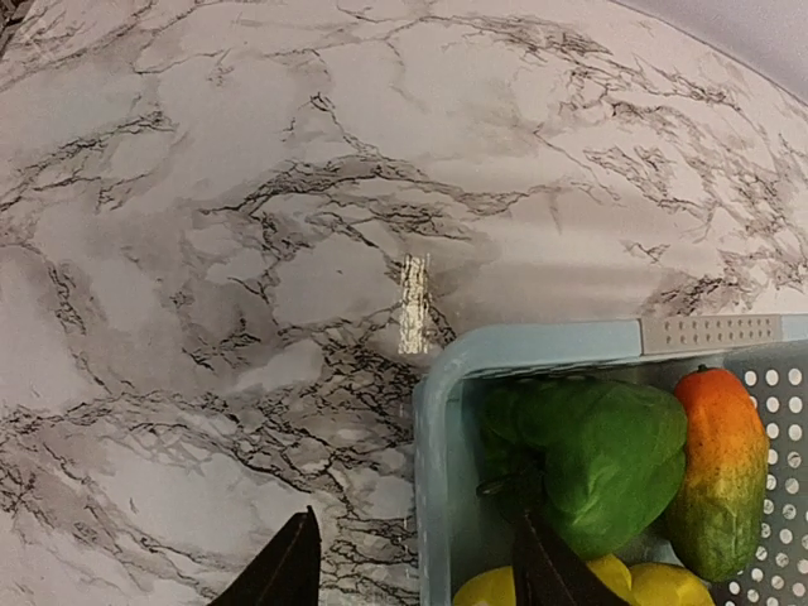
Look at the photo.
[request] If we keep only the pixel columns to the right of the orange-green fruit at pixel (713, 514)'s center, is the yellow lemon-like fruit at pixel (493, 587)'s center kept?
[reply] no
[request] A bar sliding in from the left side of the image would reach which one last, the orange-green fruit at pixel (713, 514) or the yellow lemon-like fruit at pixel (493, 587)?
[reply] the orange-green fruit
